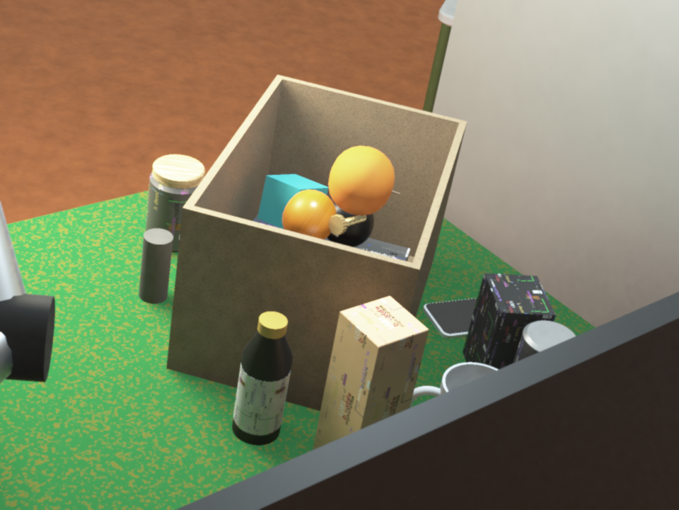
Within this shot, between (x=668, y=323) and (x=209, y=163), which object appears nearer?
(x=668, y=323)

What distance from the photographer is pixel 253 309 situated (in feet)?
4.24

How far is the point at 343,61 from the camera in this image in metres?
3.85

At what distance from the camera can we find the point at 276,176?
149.4 cm

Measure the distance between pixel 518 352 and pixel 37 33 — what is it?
2.70m

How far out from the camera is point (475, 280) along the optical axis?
1630 mm

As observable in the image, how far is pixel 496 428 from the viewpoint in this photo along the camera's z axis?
0.69 meters

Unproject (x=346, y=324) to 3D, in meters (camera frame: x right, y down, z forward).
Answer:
(0.007, 0.069, 1.165)

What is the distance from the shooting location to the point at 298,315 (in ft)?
4.21

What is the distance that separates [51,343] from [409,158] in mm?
751

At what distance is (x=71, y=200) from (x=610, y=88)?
156.8 cm

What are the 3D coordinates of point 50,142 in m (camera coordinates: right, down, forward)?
(-0.765, -0.299, 3.101)

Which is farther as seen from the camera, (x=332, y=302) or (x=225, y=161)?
(x=225, y=161)

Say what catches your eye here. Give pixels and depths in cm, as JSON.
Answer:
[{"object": "box", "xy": [504, 317], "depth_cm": 135.8}, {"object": "bolt", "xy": [341, 222], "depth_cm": 138.9}]

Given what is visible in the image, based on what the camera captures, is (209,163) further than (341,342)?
Yes

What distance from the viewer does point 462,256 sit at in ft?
5.50

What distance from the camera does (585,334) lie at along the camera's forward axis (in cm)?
73.8

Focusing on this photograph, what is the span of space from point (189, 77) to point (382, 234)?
6.735 feet
